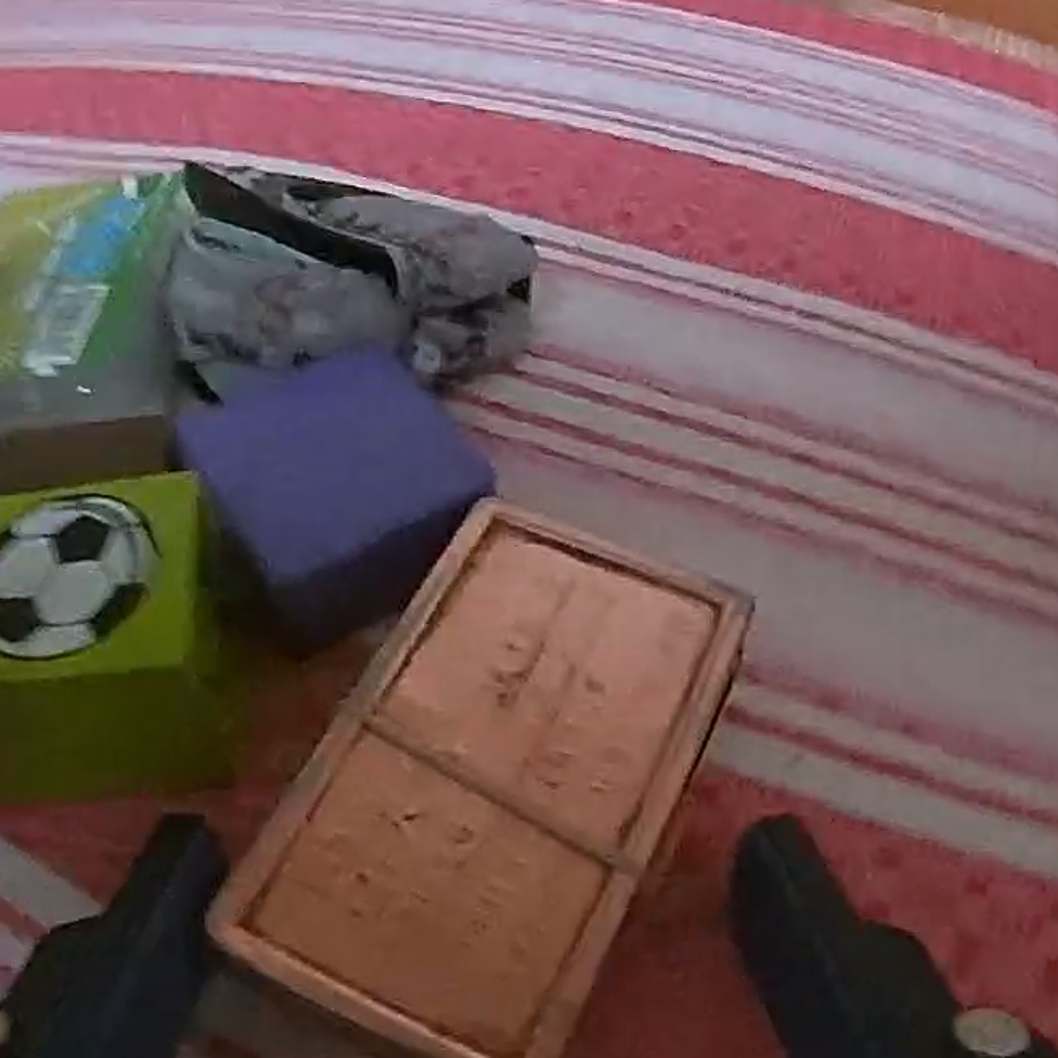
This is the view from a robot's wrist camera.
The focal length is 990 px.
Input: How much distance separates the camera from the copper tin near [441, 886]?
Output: 10.8 cm
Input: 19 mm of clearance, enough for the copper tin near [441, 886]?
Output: No
